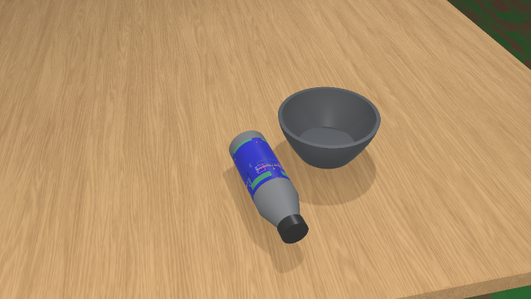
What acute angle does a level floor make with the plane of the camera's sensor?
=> 49 degrees
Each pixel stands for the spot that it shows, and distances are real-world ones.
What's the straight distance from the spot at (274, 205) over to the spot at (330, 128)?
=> 18.9 cm
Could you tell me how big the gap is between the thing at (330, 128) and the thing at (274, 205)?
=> 2.2 cm
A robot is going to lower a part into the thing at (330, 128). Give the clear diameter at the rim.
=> 11.7 cm
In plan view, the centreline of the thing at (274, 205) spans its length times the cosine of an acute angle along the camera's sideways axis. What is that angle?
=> 69 degrees
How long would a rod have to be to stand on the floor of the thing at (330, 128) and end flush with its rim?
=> 4.8 cm
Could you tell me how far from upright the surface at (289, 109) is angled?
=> 18 degrees
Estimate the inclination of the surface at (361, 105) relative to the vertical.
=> 17 degrees
